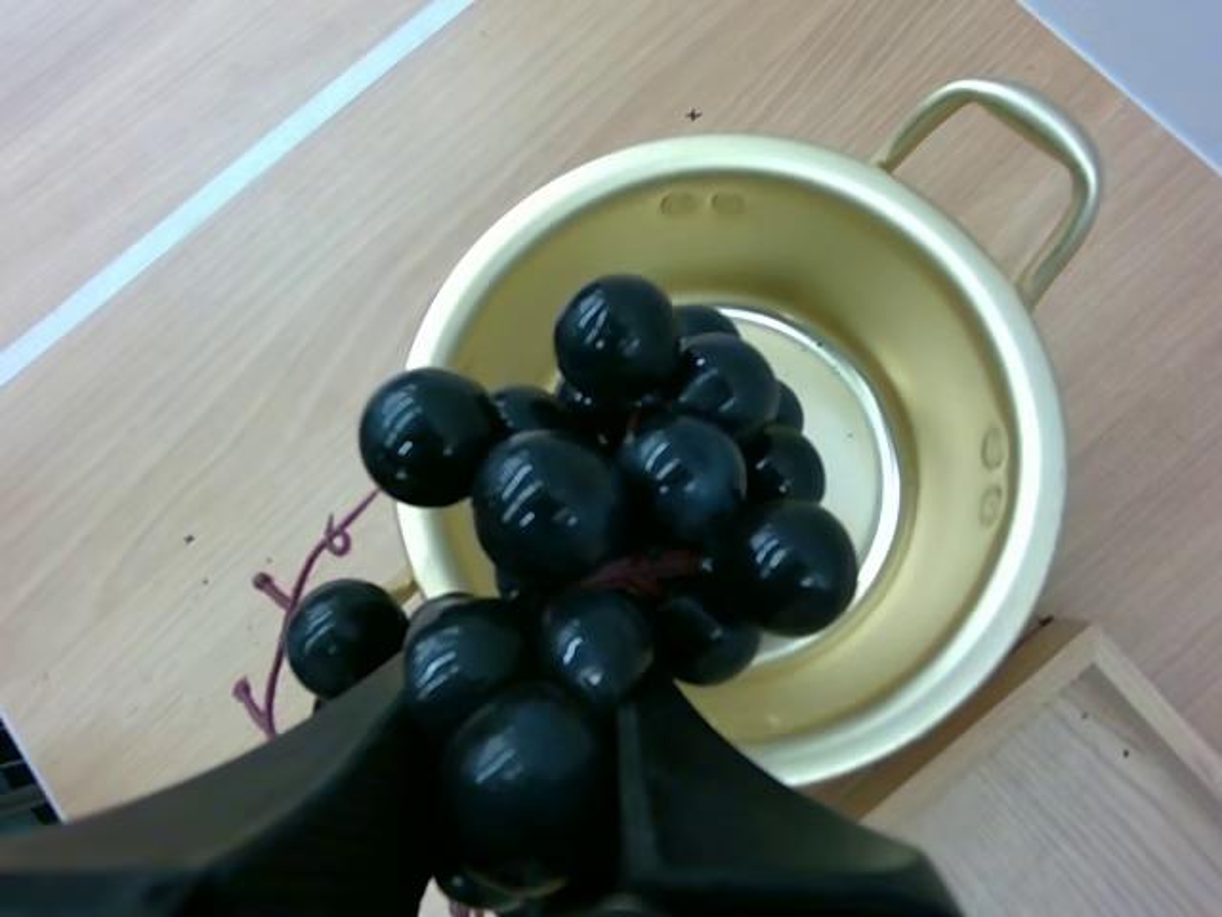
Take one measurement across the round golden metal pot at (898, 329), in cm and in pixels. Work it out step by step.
Actual span ≈ 14.7 cm
Edges: (655, 143), (1037, 593)
Span in the image = √((1037 − 655)² + (593 − 143)²) = 590 px
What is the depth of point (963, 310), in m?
0.186
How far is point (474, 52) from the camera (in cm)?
29.1
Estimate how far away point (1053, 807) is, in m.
0.218
